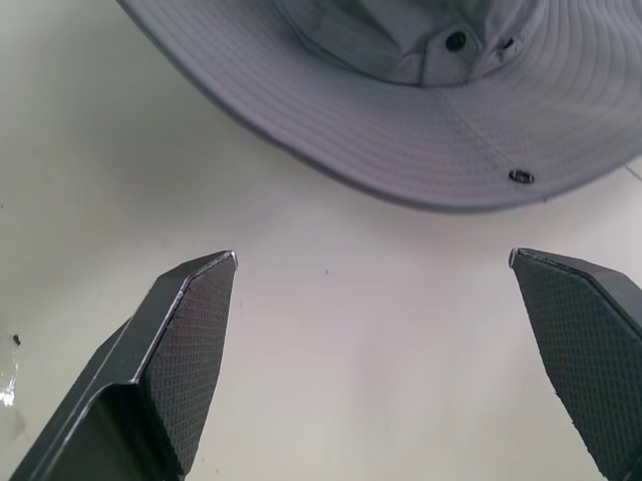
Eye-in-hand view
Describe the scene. A grey wide-brimmed hat with stitched rings on its brim lies at the top of the view on a pale, plain surface. Two dark gripper fingers with textured pads reach in from the lower left and lower right. The surface between the fingers is empty apart from a few small specks.
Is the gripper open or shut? The gripper is open, with its fingers spread well apart.
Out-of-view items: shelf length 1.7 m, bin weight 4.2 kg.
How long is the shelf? The shelf is 1.7 m long.
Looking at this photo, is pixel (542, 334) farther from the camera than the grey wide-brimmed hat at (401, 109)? no
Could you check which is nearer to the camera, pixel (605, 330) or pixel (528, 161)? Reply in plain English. That's pixel (605, 330).
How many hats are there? One hat.
